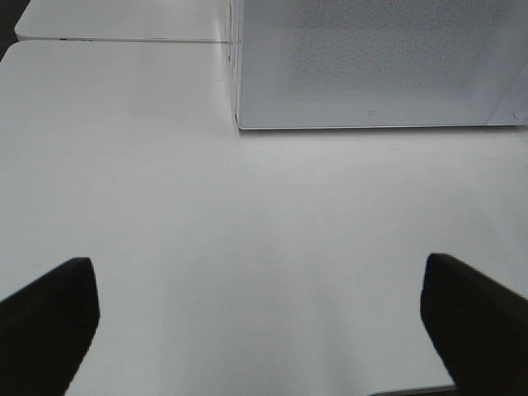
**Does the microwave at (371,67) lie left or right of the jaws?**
right

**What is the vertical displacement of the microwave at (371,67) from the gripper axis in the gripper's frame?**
up 2.7 cm

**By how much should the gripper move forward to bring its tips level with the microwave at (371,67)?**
38.2 cm

